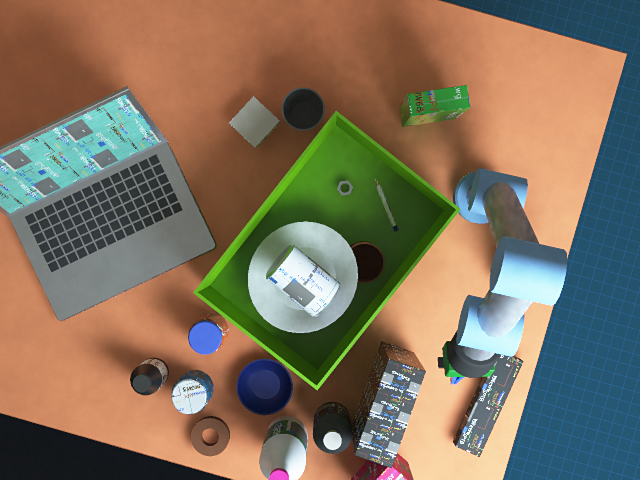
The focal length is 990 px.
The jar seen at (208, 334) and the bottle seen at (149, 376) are 0.13 meters apart.
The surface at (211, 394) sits 1.76 meters from the camera.
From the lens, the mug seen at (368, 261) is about 1.78 meters away.
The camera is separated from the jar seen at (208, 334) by 1.68 meters.
